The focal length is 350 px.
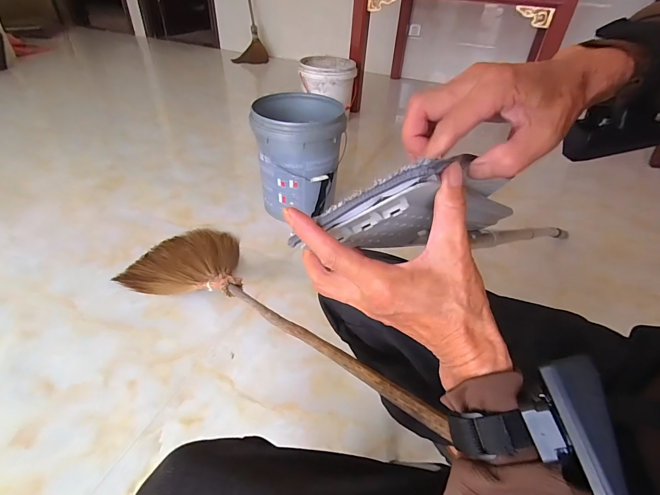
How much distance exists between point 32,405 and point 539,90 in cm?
103.4

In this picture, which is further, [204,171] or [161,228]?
[204,171]

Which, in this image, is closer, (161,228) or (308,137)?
(308,137)

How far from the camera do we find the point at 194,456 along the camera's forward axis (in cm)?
28.1

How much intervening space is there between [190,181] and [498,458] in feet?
4.80

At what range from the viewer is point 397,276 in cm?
23.4

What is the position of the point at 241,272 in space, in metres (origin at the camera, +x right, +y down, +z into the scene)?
(-0.270, 0.076, 1.082)

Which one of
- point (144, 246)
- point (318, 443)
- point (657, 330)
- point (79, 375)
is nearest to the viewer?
point (657, 330)

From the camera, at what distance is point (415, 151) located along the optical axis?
27.0 centimetres

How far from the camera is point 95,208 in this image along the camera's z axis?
4.095ft

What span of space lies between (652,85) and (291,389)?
0.77 meters

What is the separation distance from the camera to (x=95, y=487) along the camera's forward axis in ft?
2.09

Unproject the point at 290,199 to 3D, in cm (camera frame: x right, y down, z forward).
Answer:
(-14.0, -17.0, 124.5)

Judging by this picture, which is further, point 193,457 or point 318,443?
point 318,443

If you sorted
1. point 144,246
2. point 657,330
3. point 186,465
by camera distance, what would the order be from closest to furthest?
point 186,465 < point 657,330 < point 144,246

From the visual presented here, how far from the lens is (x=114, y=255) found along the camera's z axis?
114.2cm

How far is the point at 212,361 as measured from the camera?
33.16 inches

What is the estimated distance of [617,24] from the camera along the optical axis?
285 mm

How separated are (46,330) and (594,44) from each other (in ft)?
3.66

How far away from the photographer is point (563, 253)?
4.087ft

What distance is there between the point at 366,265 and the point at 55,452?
2.639ft

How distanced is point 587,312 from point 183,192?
147.4 centimetres

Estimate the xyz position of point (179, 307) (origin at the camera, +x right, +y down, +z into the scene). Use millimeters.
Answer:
(-410, 163, 964)
